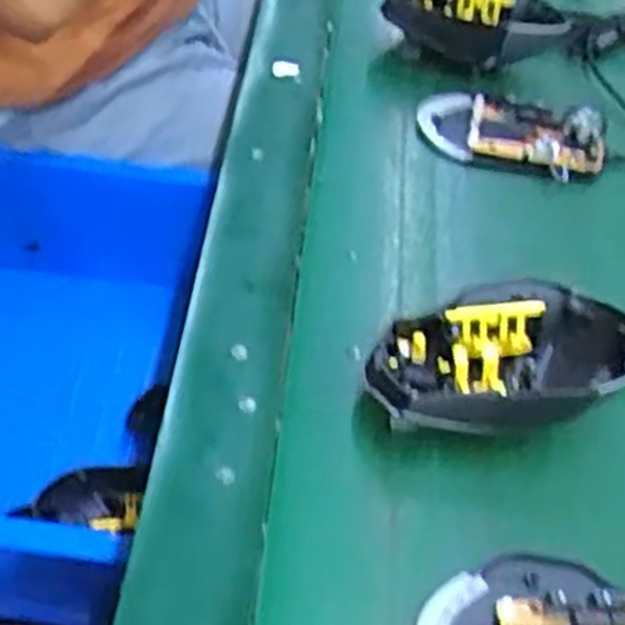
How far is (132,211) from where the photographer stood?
0.852 m

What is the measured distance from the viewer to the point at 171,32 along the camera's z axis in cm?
89.1

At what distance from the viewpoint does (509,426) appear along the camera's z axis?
39.0 cm

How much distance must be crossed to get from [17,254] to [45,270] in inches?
1.22

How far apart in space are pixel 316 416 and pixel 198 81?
0.537 m

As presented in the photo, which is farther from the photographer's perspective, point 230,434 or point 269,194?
point 269,194

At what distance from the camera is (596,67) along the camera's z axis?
638mm

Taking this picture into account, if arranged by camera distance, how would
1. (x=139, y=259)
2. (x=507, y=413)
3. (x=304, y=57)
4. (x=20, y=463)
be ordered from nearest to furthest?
(x=507, y=413)
(x=304, y=57)
(x=139, y=259)
(x=20, y=463)

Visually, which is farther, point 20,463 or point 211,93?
point 20,463

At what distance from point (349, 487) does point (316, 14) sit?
0.362 metres

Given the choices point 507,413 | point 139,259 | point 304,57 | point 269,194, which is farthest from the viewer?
point 139,259

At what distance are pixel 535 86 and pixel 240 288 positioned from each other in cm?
27.3

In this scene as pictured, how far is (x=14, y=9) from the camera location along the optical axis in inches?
26.49

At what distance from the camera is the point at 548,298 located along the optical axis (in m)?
0.421

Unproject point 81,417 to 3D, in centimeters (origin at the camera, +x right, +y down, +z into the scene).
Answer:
(-24.9, 11.3, 97.7)

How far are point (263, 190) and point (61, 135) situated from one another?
15.97 inches

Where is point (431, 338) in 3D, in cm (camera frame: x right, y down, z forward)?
(5.4, 1.2, 42.1)

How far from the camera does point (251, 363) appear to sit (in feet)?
1.405

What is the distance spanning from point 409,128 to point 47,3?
28.6 centimetres

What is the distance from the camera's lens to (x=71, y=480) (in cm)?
66.6

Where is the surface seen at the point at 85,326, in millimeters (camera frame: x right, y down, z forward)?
(-233, 14, 936)

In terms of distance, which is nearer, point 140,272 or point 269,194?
point 269,194

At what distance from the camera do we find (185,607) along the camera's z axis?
0.345 metres
